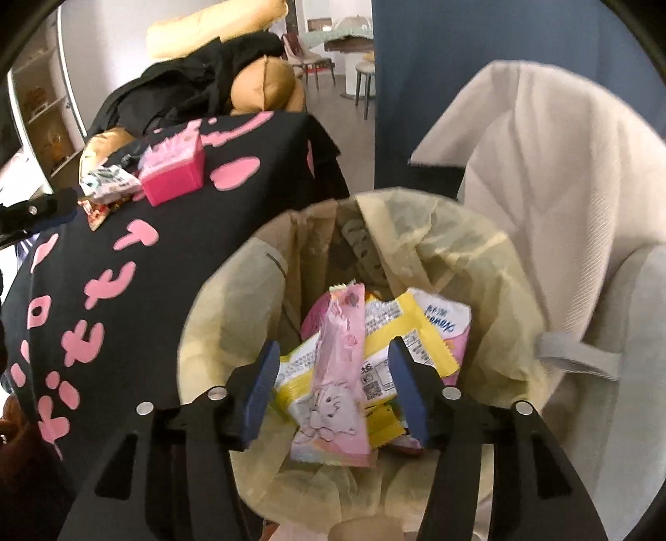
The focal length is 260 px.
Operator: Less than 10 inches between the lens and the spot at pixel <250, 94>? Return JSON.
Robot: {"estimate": false}
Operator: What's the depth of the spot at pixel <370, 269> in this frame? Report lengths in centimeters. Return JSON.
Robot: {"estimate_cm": 23.4}
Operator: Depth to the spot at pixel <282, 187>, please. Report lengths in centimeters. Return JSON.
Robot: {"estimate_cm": 29.4}
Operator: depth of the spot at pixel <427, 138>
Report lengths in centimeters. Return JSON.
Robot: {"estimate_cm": 33.0}
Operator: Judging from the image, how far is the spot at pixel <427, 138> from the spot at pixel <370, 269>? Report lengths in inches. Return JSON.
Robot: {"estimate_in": 9.9}
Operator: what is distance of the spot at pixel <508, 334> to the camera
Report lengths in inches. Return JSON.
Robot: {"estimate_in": 4.8}
